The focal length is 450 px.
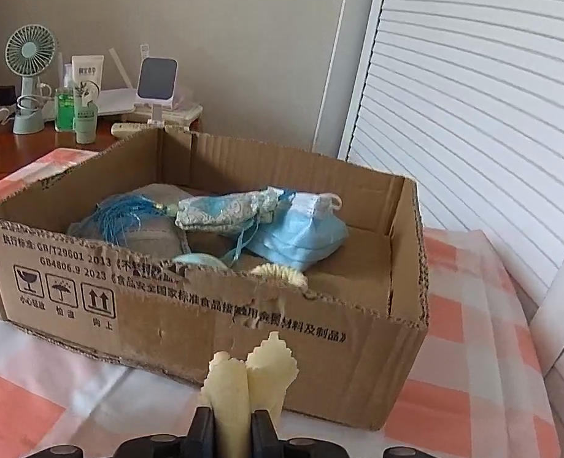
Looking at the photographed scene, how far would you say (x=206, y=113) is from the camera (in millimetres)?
1030

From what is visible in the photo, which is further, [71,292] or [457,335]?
[457,335]

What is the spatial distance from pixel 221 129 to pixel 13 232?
0.869 meters

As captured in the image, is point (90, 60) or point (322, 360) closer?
point (322, 360)

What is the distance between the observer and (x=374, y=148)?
0.910m

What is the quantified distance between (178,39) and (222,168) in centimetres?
63.3

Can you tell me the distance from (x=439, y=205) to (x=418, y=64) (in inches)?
10.39

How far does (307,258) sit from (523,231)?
0.959ft

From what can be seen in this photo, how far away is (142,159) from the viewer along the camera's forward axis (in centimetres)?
42.2

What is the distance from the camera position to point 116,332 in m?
0.234

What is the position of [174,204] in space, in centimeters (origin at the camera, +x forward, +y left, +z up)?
(33.5, 7.9, 1.9)

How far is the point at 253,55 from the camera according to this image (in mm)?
982

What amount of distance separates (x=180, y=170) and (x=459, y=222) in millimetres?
375

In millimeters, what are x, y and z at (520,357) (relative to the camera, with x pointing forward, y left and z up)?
(322, -194, -93)

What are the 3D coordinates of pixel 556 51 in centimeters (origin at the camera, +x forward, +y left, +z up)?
(41.3, -30.4, 20.9)

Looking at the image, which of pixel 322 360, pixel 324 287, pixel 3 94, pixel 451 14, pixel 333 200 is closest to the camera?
pixel 322 360

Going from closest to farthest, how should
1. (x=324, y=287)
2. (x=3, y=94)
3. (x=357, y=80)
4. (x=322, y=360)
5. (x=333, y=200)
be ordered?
(x=322, y=360) < (x=324, y=287) < (x=333, y=200) < (x=3, y=94) < (x=357, y=80)

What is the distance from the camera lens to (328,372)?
214 mm

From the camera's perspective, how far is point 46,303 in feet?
0.774

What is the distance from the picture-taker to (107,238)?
284 mm

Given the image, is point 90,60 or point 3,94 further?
point 3,94

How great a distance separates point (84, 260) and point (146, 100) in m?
0.604

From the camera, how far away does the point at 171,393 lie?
0.235 meters
